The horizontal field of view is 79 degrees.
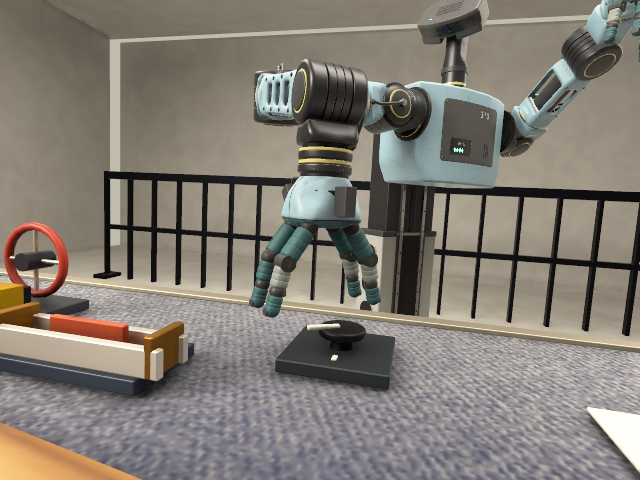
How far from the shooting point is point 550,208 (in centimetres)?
535.5

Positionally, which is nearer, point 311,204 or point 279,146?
point 311,204

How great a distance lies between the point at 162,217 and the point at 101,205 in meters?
0.95

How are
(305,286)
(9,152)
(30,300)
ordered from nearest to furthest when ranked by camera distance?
1. (30,300)
2. (305,286)
3. (9,152)

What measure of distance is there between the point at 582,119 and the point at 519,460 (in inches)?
243.10

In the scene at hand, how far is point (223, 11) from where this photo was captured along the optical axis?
206.82 inches

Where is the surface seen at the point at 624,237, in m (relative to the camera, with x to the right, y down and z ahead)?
(4.053, -0.033, 5.177)

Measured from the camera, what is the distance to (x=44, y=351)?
0.37 m

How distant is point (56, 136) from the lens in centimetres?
553.4

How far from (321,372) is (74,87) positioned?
6.91 metres

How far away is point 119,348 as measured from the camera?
0.35 metres

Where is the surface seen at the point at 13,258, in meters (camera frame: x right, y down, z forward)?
(-0.452, 0.027, 0.574)

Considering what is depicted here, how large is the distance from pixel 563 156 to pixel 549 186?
429 mm

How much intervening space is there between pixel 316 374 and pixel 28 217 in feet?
20.41

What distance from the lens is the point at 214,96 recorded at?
6369mm

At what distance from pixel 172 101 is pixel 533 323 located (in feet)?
20.29

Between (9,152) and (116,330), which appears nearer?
(116,330)

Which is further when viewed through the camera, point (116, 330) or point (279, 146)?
point (279, 146)

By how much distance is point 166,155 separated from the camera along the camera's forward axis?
6668 mm

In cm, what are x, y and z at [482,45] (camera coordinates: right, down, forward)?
(224.6, -268.9, 537.7)

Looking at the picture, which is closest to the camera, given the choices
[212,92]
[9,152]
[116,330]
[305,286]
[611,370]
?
[116,330]

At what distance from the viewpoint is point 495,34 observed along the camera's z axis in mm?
5328

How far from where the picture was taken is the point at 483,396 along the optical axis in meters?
0.39
